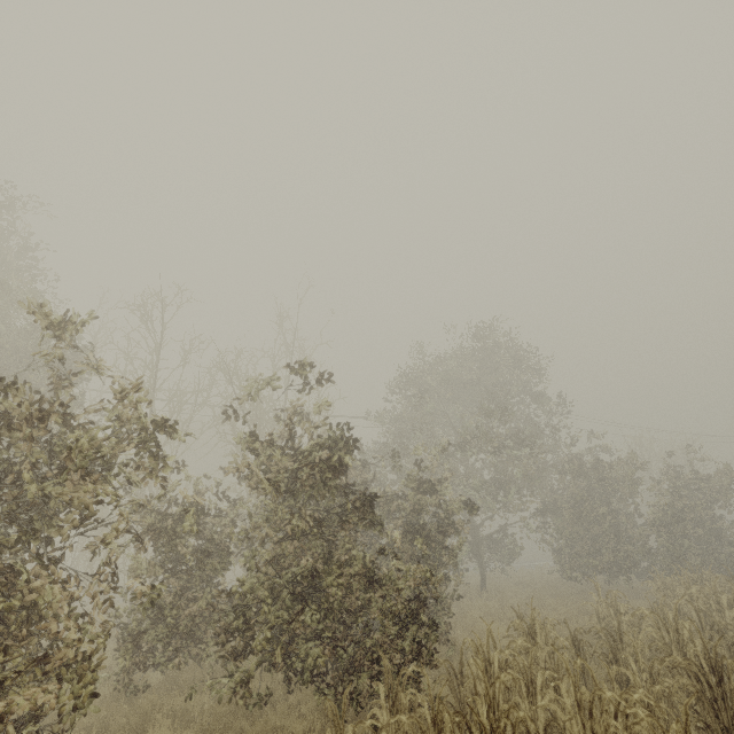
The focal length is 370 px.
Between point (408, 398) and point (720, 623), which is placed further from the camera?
point (408, 398)

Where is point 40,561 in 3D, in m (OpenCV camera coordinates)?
(-3.90, 2.32, 4.38)

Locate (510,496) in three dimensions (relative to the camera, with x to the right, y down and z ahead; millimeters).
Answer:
(6391, 5729, 16297)

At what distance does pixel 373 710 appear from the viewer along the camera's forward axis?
4.48 m

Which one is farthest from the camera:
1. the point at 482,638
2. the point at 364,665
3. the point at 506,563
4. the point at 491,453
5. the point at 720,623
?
the point at 506,563

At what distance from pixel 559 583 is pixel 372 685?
1958cm

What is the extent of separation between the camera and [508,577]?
23.3 m

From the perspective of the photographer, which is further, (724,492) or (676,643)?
(724,492)

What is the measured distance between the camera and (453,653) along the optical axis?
981 centimetres

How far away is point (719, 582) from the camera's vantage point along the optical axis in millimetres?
11352

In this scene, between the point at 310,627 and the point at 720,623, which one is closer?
the point at 310,627

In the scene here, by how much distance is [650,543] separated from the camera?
26.4 m

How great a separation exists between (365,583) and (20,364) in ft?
40.9

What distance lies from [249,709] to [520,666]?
443 cm

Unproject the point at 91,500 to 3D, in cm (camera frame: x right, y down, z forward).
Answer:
(-318, 154, 423)

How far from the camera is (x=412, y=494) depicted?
10695mm

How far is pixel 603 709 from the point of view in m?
4.09

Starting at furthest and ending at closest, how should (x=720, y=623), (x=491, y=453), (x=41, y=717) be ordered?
(x=491, y=453), (x=720, y=623), (x=41, y=717)

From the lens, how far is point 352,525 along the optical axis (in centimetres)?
660

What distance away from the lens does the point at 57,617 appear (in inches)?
187

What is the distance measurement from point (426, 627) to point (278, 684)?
370 centimetres

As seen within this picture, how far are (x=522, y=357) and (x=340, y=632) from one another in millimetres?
16701
